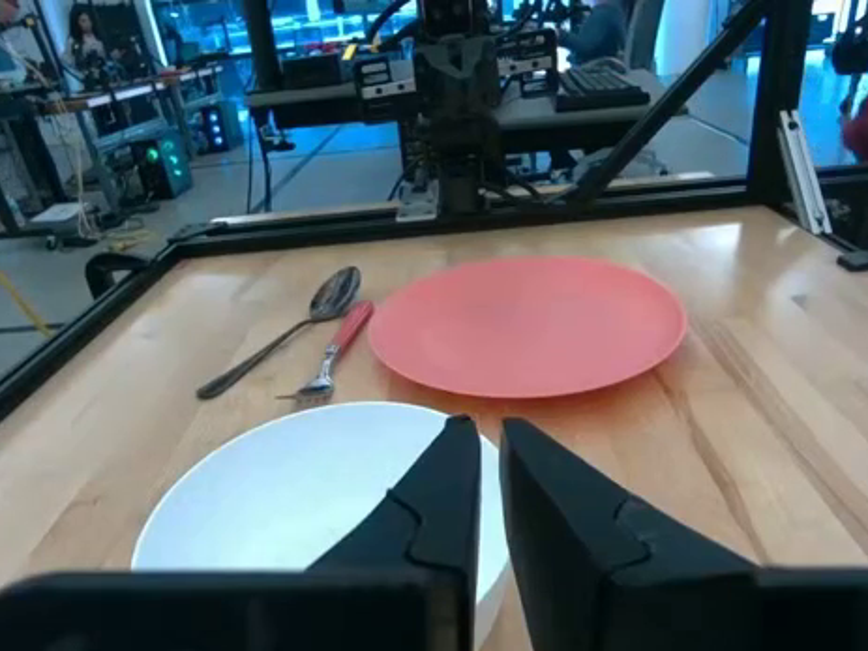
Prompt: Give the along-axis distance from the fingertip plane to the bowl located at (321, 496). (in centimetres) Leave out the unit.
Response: 18.4

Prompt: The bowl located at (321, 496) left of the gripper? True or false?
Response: true

